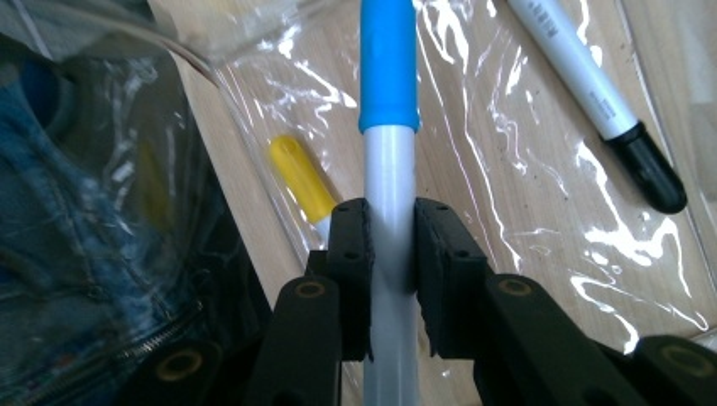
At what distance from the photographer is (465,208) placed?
0.623 feet

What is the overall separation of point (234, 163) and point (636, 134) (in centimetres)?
19.6

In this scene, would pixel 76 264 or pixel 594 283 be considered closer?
pixel 594 283

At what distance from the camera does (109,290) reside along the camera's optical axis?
0.777ft

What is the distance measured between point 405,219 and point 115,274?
22.3 cm

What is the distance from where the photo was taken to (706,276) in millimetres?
184

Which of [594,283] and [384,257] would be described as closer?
[384,257]

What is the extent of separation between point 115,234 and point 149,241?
0.024 m

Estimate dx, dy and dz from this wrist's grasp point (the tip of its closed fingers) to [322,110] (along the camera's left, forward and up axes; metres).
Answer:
(0.027, 0.077, 0.054)

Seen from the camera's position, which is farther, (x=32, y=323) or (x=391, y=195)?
(x=32, y=323)

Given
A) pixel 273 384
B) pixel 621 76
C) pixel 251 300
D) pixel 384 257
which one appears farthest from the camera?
pixel 251 300

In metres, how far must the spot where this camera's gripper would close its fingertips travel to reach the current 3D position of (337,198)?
0.086

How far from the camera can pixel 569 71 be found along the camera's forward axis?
167 mm

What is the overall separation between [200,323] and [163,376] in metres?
0.208

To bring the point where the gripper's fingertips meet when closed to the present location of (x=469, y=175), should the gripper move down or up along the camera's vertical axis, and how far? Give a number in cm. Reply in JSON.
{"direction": "up", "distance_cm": 2.1}

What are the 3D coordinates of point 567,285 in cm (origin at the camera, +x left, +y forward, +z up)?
(-10.9, 19.1, -4.3)

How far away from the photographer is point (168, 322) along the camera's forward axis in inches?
9.46

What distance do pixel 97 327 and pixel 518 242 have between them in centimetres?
25.9

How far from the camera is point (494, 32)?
0.577 feet

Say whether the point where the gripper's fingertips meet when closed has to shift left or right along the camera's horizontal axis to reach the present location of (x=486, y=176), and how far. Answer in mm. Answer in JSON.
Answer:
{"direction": "right", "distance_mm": 56}

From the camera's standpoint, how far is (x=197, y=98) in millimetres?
195

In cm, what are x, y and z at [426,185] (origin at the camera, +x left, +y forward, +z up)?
(-3.6, 19.0, 0.9)

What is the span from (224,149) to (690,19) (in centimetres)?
23.3

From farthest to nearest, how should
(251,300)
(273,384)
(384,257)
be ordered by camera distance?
(251,300) → (384,257) → (273,384)

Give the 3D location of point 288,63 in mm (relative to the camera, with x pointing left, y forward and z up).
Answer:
(35, 187, 71)

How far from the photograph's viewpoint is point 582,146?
7.08 inches

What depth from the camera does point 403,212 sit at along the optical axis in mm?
104
